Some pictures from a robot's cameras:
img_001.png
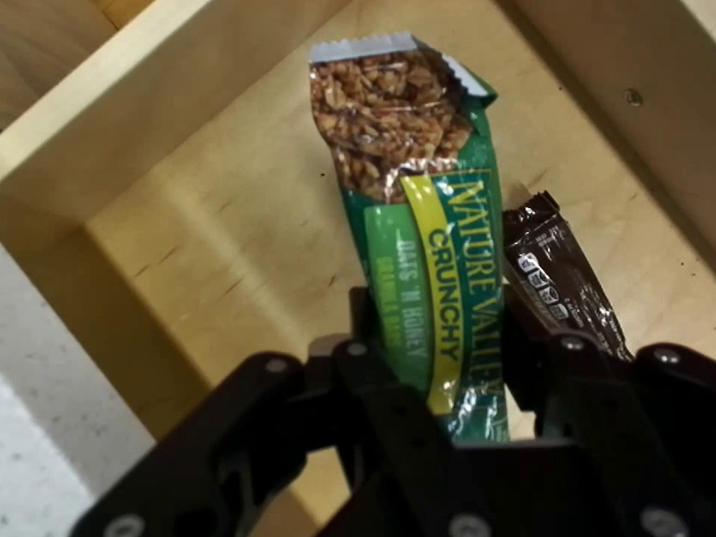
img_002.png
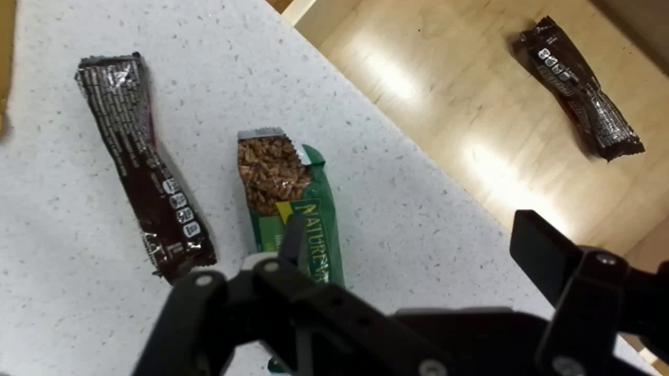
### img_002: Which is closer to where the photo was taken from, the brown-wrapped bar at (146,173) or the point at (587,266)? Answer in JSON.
{"result": "point at (587,266)"}

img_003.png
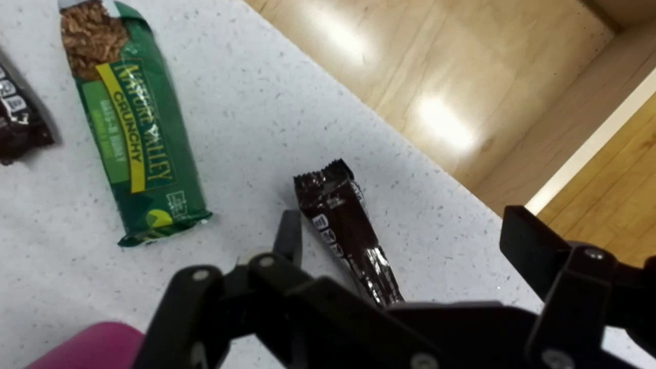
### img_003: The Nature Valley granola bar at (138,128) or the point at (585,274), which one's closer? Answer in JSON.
{"result": "point at (585,274)"}

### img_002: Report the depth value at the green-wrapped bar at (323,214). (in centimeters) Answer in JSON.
{"result_cm": 19.7}

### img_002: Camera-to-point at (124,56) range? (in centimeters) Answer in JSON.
{"result_cm": 20.6}

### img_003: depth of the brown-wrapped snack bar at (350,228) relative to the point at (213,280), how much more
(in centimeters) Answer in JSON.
{"result_cm": 8.7}

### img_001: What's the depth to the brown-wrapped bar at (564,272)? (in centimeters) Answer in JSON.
{"result_cm": 24.3}

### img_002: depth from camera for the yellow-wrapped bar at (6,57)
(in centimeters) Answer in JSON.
{"result_cm": 21.8}

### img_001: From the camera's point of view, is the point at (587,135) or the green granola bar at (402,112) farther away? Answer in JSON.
{"result": "point at (587,135)"}

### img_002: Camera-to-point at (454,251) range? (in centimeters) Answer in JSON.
{"result_cm": 21.5}

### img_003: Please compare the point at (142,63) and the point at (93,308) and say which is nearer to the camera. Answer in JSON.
{"result": "point at (142,63)"}

